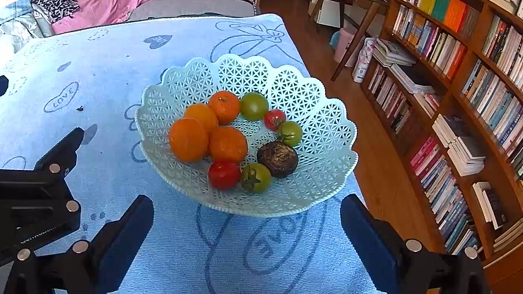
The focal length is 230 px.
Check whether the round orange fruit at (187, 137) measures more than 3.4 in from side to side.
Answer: No
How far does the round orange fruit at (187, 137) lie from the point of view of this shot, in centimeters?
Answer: ~20.2 cm
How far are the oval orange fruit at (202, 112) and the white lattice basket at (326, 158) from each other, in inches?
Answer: ~5.3 in
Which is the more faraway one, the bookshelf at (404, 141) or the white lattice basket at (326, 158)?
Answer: The bookshelf
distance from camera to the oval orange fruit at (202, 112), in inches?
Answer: ~9.3 in
